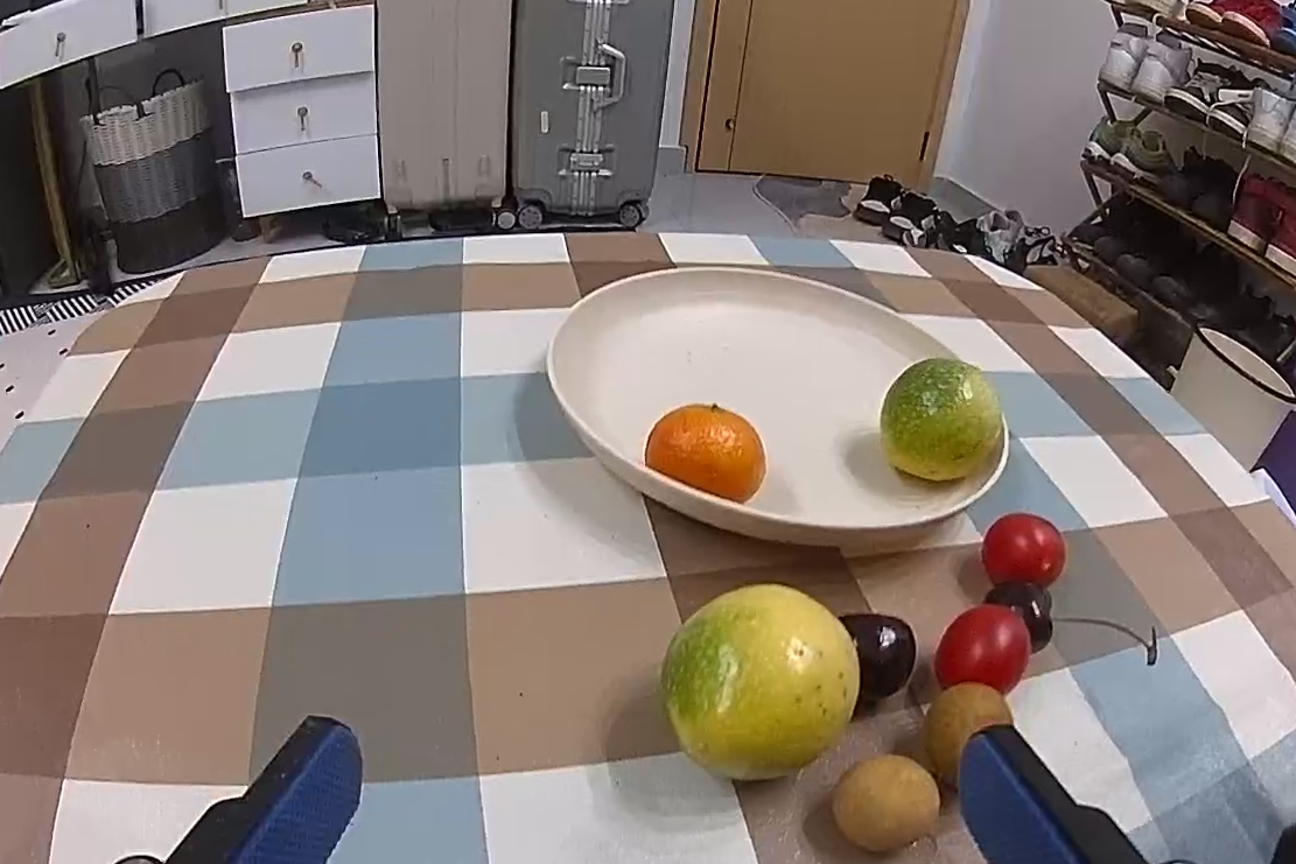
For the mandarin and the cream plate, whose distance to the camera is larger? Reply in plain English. The cream plate lies farther out.
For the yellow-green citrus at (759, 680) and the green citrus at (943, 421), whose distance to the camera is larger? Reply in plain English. The green citrus lies farther out.
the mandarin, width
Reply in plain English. The mandarin: about 5.4 centimeters.
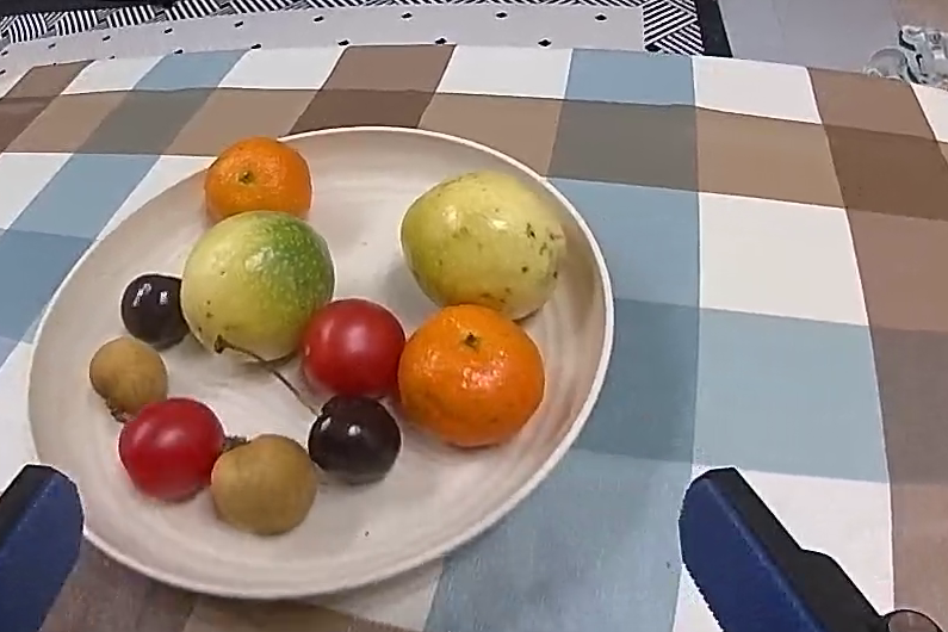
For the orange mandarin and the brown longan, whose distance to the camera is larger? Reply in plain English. The brown longan lies farther out.
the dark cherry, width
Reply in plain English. The dark cherry: about 3.0 centimeters.
